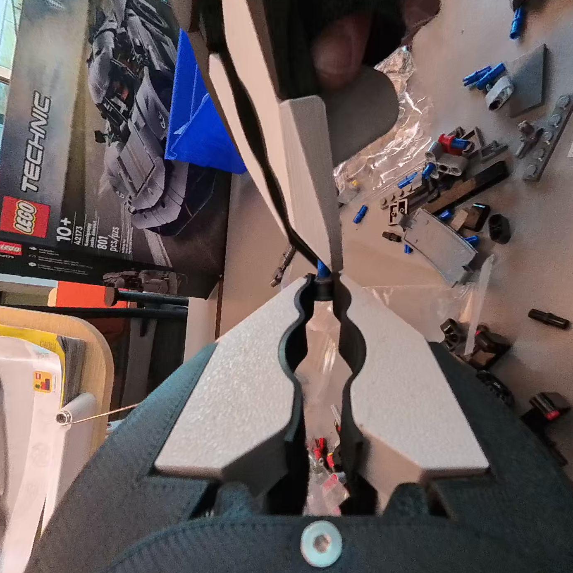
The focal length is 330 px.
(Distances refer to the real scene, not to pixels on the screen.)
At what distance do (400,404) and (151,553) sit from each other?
52 millimetres

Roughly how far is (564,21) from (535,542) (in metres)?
0.234

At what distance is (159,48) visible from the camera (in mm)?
527

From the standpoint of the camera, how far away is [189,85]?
0.501 m

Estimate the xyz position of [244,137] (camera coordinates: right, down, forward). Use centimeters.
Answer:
(-1.6, -6.1, 14.9)

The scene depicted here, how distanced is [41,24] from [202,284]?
1.155 feet

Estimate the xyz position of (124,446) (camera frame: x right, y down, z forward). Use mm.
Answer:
(-32, 33, 69)

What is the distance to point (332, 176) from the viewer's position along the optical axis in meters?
0.123

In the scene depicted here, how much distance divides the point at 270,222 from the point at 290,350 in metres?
0.336

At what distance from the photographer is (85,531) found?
0.055 metres

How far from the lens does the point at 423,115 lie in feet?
0.771

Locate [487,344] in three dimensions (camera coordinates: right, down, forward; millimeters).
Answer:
(98, 29, 149)

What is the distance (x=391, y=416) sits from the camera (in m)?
0.069

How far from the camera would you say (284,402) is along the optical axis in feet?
0.246

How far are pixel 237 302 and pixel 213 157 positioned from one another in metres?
0.192

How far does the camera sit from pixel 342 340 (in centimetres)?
10.3

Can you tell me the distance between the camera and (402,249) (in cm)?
23.3
